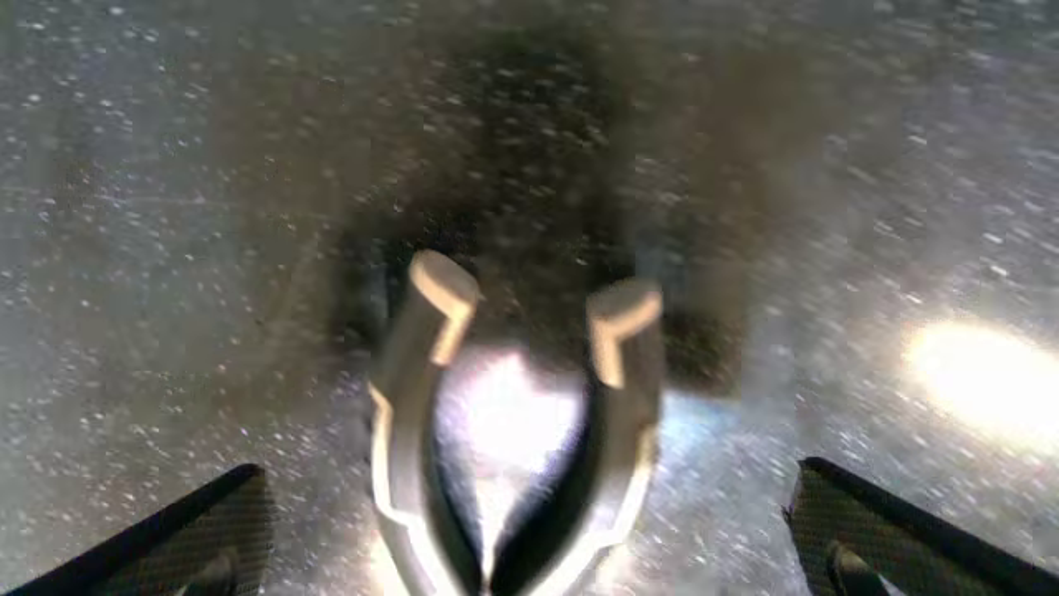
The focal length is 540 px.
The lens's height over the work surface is 10.0 cm.
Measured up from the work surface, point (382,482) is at 1.7 cm.
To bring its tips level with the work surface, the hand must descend 2.3 cm.
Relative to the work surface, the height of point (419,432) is 1.5 cm.
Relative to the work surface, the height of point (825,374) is 0.0 cm.
